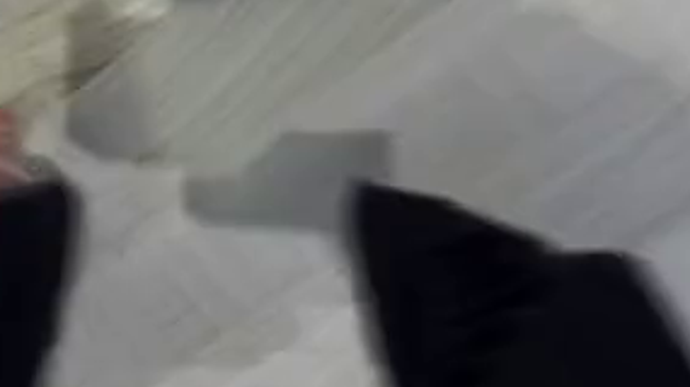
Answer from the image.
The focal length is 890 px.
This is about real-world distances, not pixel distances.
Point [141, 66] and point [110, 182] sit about 39 mm from each other.
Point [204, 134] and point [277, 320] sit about 65 mm from each other.
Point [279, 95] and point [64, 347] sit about 113 mm from each other.
